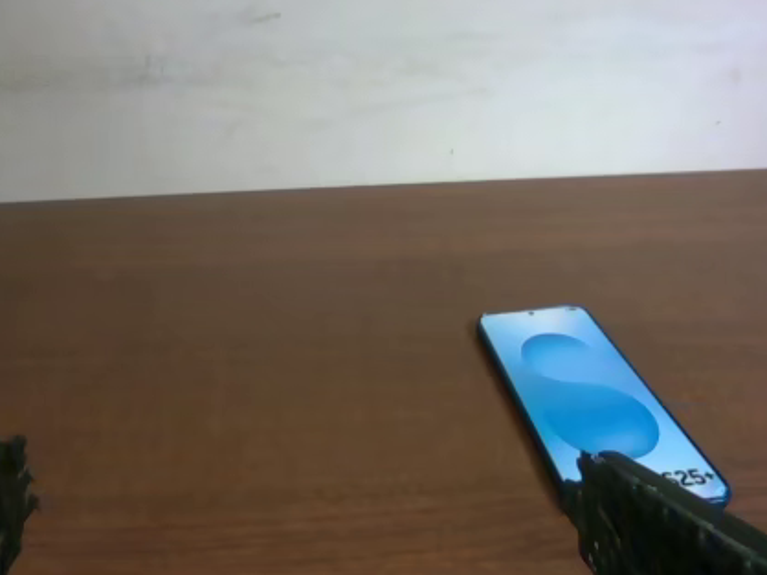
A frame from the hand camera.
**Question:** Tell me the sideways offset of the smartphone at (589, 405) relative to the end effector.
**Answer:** 15.4 cm to the right

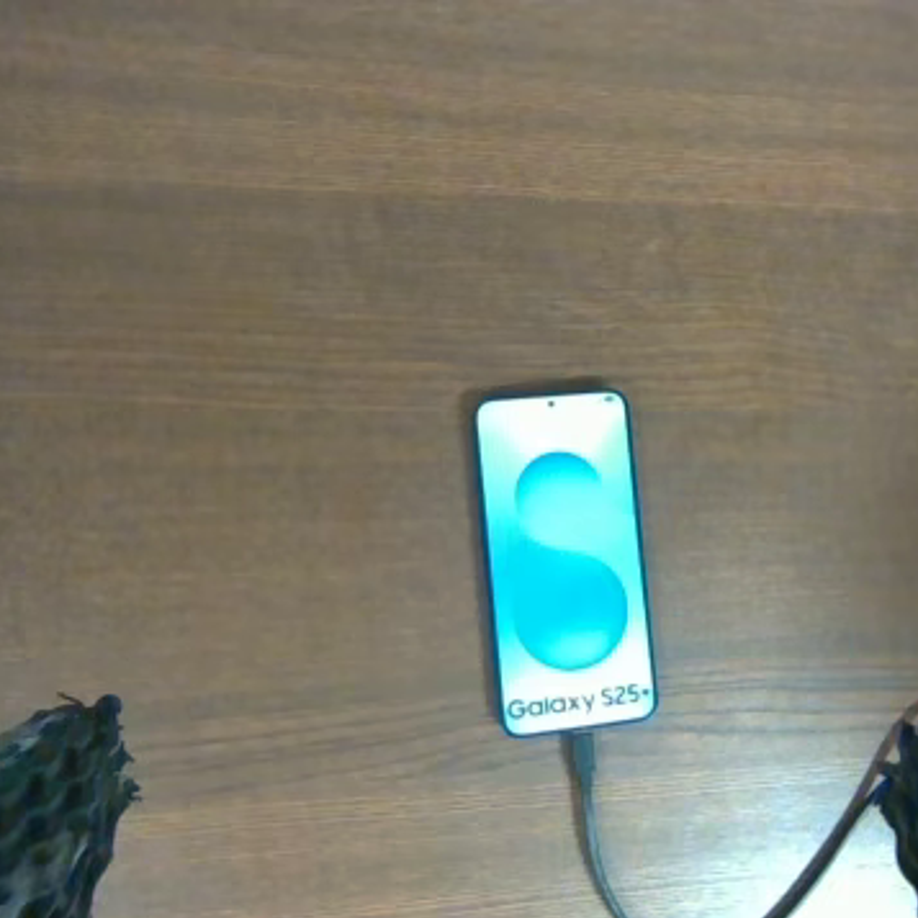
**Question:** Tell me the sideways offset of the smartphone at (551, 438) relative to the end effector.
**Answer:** 1.5 cm to the right

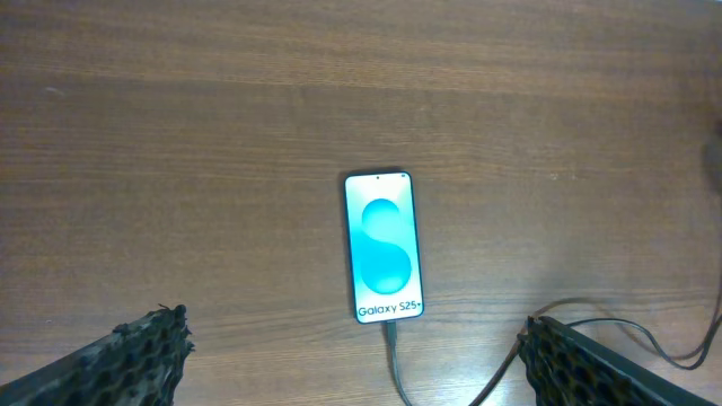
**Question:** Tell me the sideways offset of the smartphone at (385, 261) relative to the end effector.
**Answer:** 2.6 cm to the right

